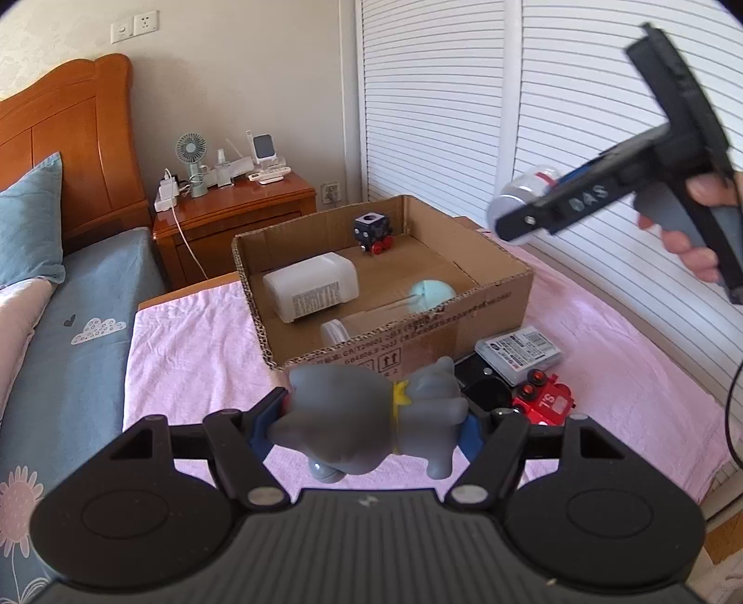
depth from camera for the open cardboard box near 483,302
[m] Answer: 0.281 m
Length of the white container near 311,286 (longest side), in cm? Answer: 8.8 cm
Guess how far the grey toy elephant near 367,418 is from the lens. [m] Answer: 0.114 m
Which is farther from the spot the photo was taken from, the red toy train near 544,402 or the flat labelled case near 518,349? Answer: the flat labelled case
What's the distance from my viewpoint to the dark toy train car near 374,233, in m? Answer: 0.433 m
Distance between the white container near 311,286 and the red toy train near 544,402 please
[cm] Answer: 23.2 cm
